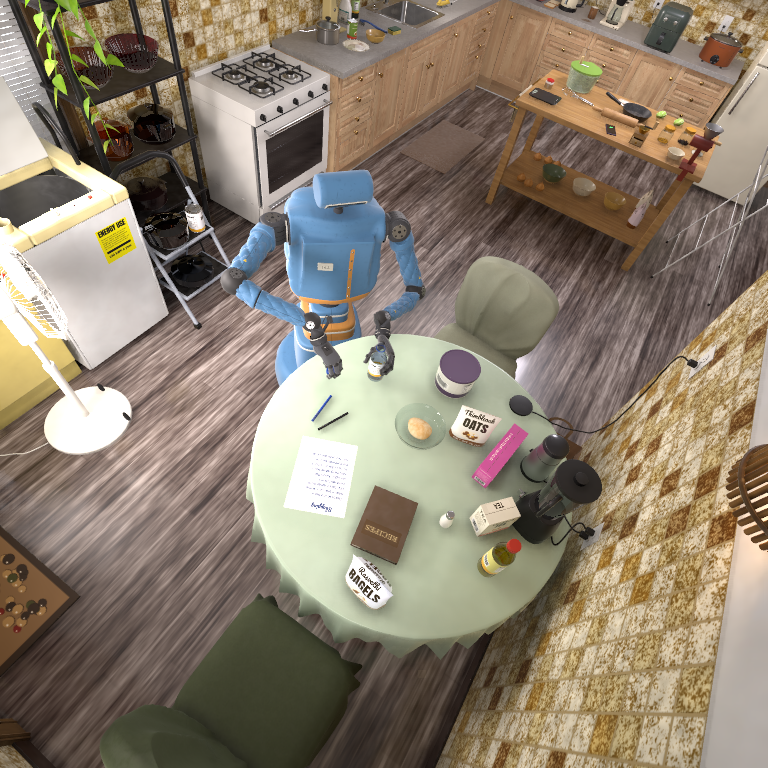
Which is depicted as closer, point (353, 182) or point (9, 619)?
point (353, 182)

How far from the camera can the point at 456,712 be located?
6.095ft

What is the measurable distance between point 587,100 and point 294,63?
2185 millimetres

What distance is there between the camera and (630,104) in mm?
3552

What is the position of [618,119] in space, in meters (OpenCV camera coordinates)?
(1.720, -1.940, 3.409)

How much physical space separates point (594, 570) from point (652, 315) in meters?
2.796

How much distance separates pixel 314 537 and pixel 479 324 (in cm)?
140.2

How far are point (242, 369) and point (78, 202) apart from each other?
113.0 cm

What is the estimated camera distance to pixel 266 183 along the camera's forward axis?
3205mm

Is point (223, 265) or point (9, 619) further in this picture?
point (223, 265)

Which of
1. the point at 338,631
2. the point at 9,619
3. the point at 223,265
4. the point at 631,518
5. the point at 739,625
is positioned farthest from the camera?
the point at 223,265

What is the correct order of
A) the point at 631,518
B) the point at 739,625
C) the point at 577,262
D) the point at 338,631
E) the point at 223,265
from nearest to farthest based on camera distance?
the point at 739,625, the point at 631,518, the point at 338,631, the point at 223,265, the point at 577,262

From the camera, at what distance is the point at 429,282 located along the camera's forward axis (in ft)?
11.260

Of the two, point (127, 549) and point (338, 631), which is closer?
point (338, 631)

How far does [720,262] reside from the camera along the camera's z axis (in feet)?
13.480

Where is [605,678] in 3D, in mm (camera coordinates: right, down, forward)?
(495, 658, 1038)

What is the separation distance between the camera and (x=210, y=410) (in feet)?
8.486

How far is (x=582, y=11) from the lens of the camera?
4690 mm

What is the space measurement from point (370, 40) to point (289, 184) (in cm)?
124.8

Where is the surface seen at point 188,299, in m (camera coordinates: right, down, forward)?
(-1.167, -0.504, 2.774)

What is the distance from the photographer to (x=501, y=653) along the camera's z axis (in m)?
1.793

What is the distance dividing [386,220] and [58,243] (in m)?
1.460

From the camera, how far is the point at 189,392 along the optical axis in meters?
2.632
